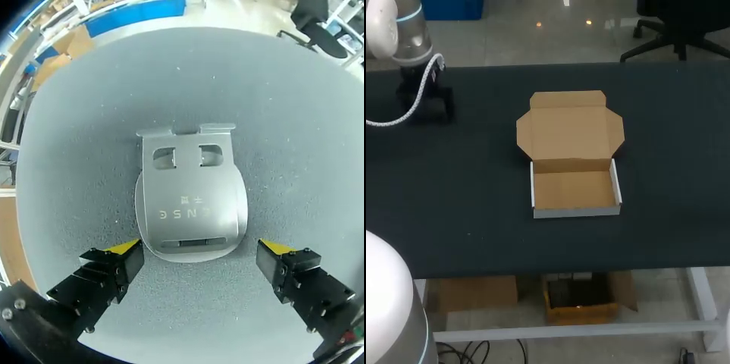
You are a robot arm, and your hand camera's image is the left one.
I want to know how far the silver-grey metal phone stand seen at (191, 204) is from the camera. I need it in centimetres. 9.9 cm
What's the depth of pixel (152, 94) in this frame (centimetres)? 12.6 cm
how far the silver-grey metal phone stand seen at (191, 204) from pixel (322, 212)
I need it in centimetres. 12.9 cm
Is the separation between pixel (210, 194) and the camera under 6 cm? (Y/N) N
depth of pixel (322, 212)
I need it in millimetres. 108 mm
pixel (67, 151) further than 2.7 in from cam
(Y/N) Y
